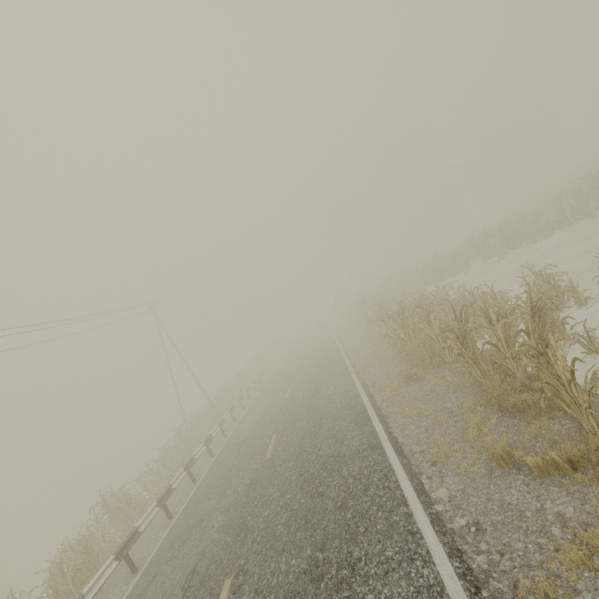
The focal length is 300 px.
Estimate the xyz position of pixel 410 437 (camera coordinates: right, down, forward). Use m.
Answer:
(2.48, 3.08, 6.68)

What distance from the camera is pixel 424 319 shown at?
9836 mm

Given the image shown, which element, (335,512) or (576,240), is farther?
(576,240)

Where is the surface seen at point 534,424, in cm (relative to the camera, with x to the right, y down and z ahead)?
(388, 206, 494)

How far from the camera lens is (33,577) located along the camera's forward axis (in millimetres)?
16094

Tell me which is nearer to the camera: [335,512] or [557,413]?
[557,413]

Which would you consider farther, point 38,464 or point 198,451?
point 38,464

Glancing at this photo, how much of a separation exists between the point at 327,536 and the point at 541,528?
10.2ft

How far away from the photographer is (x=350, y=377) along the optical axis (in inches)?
500

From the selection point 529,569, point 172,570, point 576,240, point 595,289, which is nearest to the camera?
point 529,569

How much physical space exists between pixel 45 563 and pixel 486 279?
101 feet

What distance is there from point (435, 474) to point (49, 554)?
25.7 m

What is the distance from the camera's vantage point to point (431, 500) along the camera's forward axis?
478 centimetres

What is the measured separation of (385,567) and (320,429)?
17.7ft

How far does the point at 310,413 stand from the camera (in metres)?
11.2

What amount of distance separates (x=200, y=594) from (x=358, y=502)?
11.1 feet

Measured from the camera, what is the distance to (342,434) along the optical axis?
823 cm

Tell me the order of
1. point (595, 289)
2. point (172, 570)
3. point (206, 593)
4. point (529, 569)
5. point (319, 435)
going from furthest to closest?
point (595, 289)
point (319, 435)
point (172, 570)
point (206, 593)
point (529, 569)
